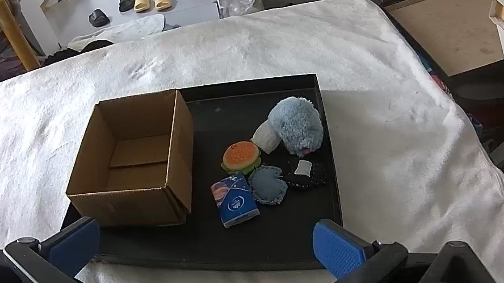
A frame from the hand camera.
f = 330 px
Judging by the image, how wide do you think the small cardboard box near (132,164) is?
178 mm, roughly.

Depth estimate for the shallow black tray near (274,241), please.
Somewhere near 420 mm.

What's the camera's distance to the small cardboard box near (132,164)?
It's roughly 552 mm from the lens.

